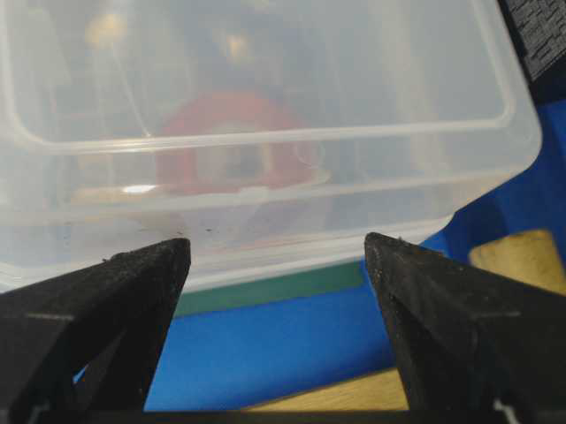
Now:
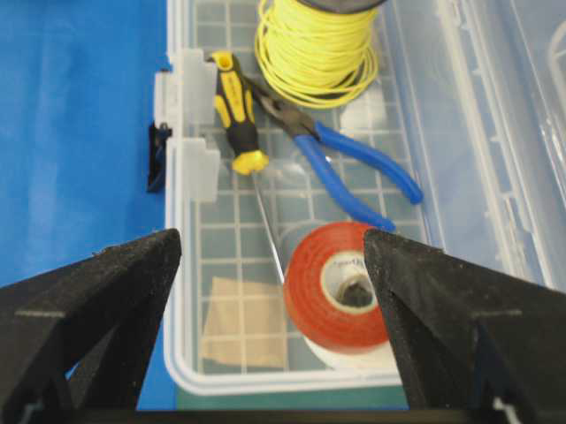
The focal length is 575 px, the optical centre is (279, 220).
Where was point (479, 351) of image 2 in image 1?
on the gripper
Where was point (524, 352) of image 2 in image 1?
on the gripper
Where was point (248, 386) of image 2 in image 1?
hidden
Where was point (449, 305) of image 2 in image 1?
on the gripper
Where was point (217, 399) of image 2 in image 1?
hidden
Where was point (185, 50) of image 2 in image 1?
out of view
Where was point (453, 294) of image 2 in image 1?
on the gripper
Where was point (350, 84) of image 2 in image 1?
out of view
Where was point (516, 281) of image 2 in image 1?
on the gripper
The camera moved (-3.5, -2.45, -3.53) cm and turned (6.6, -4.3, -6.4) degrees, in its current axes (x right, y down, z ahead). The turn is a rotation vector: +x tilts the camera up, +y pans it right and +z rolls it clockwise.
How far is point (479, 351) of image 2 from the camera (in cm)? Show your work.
Match in image 1: it moves with the camera, so can't triangulate
Depth ≈ 9.3 cm
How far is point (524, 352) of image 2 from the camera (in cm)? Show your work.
Match in image 1: it moves with the camera, so can't triangulate
Depth ≈ 7.9 cm
